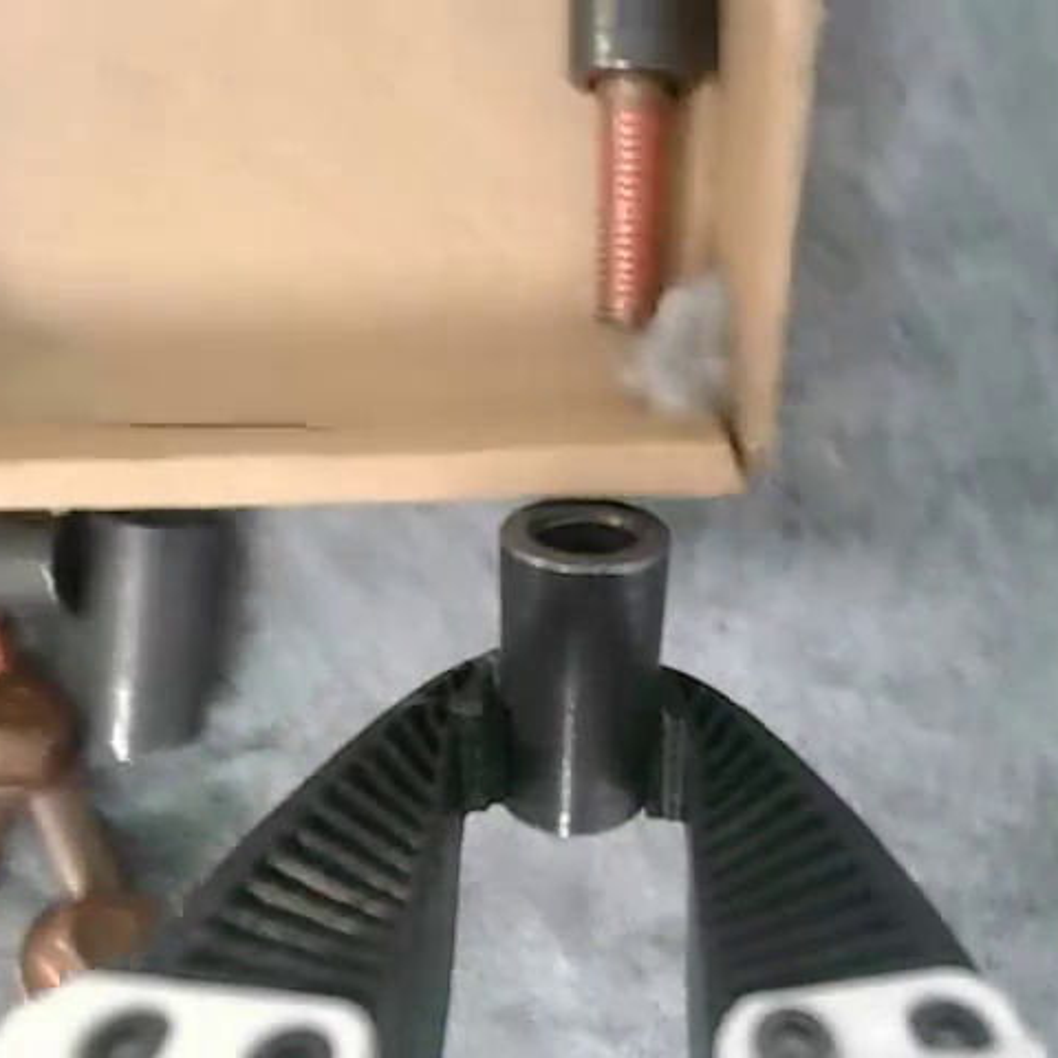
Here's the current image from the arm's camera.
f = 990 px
the sleeve est. width (centimetres):
1.7
the sleeve max extent (centimetres):
3.7
